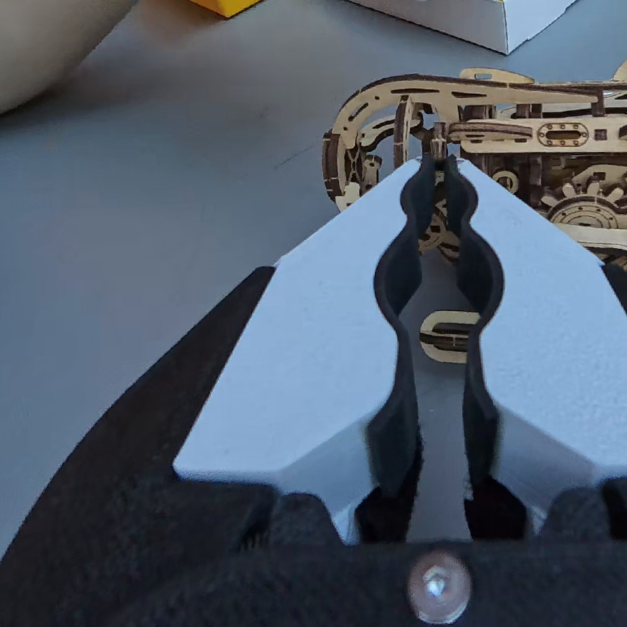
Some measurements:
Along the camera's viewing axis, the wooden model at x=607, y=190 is thirteen centimetres out.
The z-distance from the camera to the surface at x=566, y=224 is fourteen centimetres.
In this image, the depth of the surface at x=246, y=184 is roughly twenty-eight centimetres.
